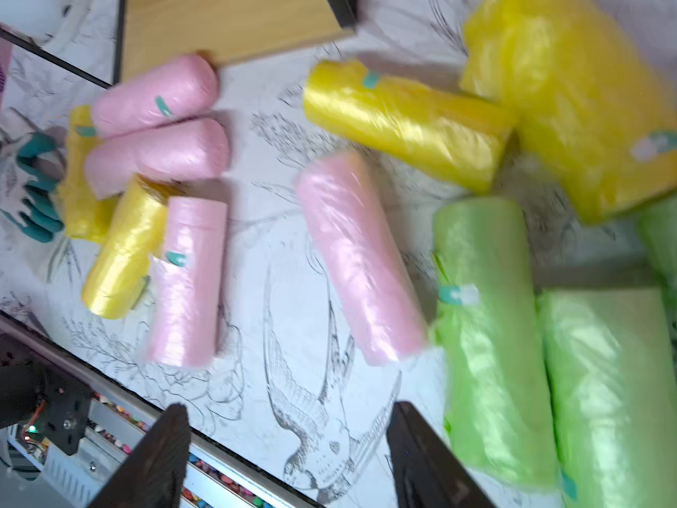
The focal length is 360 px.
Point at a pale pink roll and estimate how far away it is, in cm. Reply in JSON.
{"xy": [344, 213], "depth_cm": 24.0}
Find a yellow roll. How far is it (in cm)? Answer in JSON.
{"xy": [439, 130], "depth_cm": 21.4}
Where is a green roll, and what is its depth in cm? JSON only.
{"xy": [498, 418], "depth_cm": 19.1}
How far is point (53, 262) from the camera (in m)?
0.451
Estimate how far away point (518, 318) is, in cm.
19.2
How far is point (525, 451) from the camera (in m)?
0.184
